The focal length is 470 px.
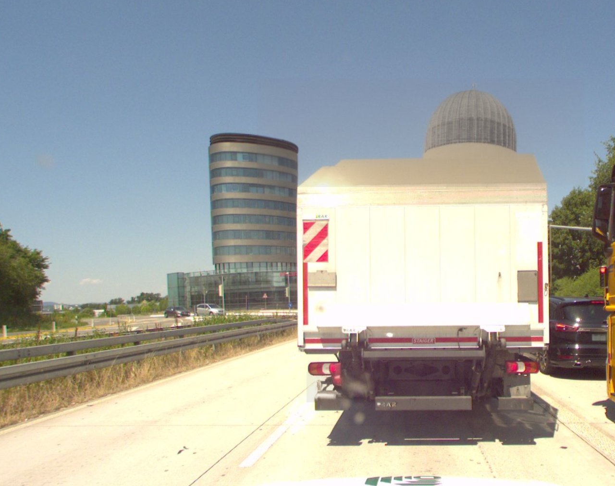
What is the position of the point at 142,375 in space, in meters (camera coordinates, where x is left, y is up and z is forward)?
(3.25, -2.71, 10.06)

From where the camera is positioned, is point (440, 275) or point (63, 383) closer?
point (440, 275)

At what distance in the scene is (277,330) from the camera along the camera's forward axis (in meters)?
19.7

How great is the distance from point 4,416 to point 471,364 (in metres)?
6.38

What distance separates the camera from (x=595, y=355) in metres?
5.19

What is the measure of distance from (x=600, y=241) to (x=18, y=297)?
57492 mm

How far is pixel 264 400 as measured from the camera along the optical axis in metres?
7.39

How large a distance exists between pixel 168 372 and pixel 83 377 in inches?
71.5

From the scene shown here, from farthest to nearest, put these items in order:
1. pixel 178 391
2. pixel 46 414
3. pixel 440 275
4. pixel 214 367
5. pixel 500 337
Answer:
pixel 214 367 > pixel 178 391 > pixel 46 414 > pixel 440 275 > pixel 500 337

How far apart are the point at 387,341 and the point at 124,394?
5707 millimetres

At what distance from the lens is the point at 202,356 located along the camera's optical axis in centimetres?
1302

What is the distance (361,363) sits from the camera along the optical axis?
22.8ft

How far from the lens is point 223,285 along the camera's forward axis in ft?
169

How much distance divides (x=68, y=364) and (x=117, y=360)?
121cm

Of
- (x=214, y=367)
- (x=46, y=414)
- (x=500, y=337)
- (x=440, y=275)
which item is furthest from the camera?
(x=214, y=367)

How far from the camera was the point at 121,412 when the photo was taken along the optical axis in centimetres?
702

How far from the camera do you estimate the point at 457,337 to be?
449cm

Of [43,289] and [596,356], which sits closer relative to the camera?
[596,356]

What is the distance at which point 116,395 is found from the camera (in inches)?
332

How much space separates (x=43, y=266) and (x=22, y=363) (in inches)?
2752

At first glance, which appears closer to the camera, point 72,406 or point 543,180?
point 543,180

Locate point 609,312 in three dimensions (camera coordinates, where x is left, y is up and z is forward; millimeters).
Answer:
(-3761, -839, 5162)

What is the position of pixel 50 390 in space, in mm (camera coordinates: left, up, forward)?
(4123, -2459, 8422)
